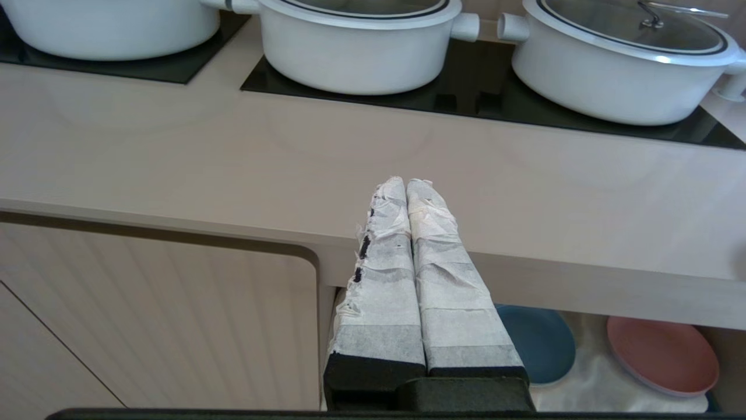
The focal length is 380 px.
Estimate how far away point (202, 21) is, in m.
0.63
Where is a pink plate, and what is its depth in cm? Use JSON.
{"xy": [661, 355], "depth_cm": 76.3}
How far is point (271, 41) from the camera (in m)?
0.57
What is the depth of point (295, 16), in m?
0.50
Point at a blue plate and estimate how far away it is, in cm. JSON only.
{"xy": [539, 344], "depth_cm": 77.5}
